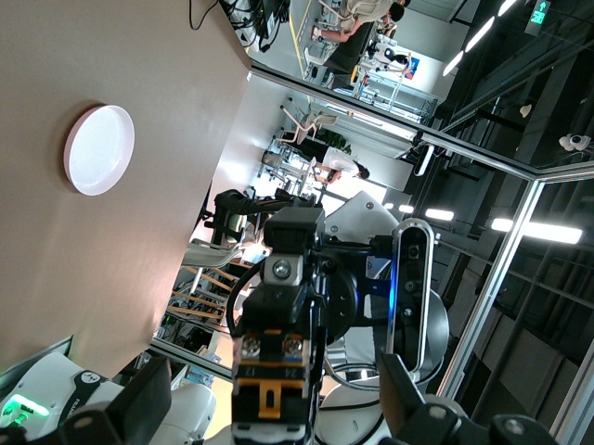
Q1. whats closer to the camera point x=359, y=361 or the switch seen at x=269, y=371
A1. the switch seen at x=269, y=371

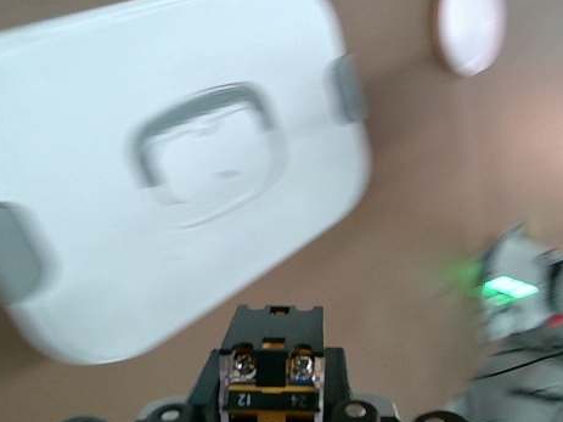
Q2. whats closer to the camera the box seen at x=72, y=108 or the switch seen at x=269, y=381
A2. the switch

